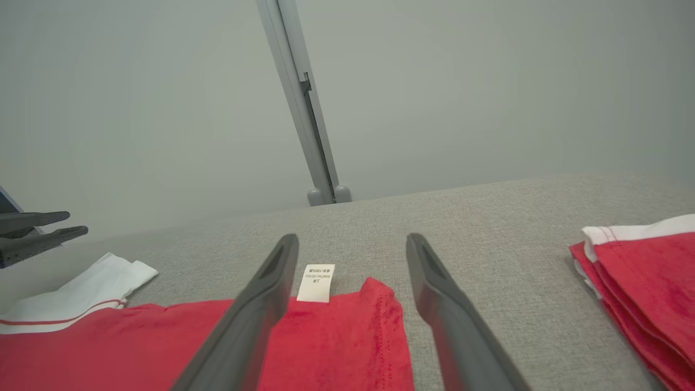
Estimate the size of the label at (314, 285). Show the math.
Actual span ≈ 2.8 cm
Endpoints: (312, 301), (318, 264)
Apparent span = √((318 - 312)² + (301 - 264)²) = 37 px
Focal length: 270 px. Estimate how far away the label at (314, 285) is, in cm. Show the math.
Distance from the camera = focal length · actual span / apparent span = 270 · 2.8 / 37 = 20.4 cm
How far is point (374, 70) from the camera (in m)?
0.526
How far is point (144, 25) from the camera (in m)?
0.515
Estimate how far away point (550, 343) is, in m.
0.152
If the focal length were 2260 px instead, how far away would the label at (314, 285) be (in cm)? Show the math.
Distance from the camera = focal length · actual span / apparent span = 2260 · 2.8 / 37 = 171.0 cm
